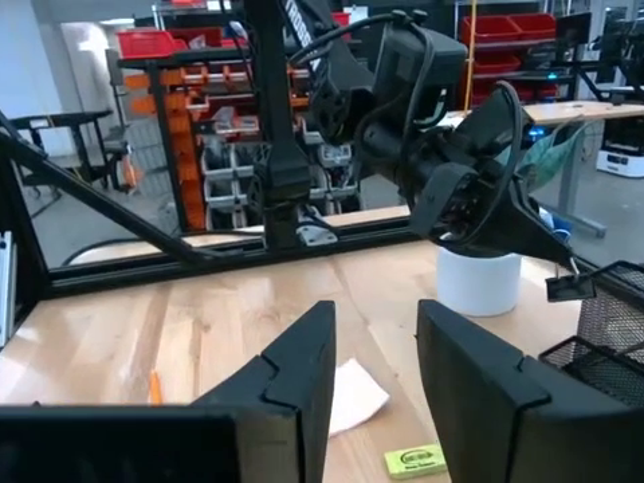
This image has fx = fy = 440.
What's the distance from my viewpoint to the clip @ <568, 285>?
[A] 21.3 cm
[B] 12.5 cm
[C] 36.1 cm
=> C
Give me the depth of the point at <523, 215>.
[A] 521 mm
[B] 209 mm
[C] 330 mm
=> C
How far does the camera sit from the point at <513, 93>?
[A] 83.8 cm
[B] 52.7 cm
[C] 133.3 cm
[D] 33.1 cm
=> D
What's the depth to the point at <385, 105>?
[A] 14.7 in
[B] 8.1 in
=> A
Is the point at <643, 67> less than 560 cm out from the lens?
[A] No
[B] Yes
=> B
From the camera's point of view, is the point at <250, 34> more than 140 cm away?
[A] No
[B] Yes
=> A
